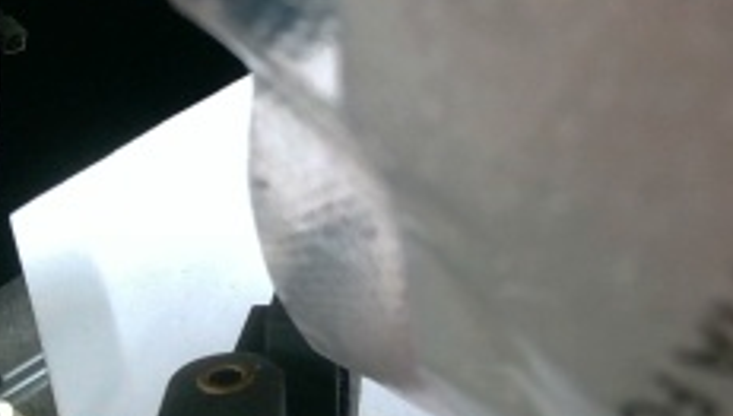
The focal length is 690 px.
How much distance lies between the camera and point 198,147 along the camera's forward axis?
384 mm

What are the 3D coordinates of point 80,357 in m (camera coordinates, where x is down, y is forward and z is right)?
(0.067, 0.311, -0.127)

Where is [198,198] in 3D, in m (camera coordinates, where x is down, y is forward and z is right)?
(-0.005, 0.356, -0.085)

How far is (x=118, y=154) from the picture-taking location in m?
0.405

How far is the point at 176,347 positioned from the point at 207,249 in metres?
0.053

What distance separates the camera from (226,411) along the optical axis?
0.076m

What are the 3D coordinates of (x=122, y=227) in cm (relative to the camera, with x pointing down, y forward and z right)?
(1.0, 36.0, -12.5)

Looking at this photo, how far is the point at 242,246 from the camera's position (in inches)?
12.78

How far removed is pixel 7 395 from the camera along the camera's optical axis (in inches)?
47.12

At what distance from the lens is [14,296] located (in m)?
1.361

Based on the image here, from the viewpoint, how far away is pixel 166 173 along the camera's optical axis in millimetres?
378

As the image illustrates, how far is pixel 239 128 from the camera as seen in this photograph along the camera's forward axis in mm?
385

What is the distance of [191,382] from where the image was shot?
0.265ft
